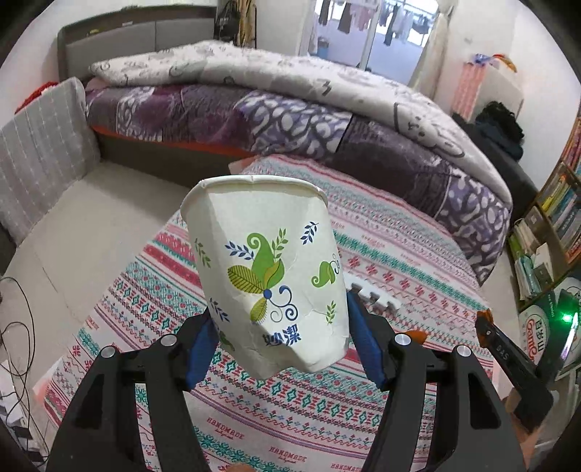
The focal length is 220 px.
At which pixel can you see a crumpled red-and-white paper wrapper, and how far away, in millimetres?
I can't find the crumpled red-and-white paper wrapper in this picture.

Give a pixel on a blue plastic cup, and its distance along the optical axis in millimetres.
I don't see the blue plastic cup anywhere in the frame.

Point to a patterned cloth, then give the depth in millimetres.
x=381, y=232, 350 millimeters

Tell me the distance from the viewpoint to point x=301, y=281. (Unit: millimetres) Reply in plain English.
Approximately 93 millimeters.

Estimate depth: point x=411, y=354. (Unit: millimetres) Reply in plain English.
Roughly 63 millimeters.

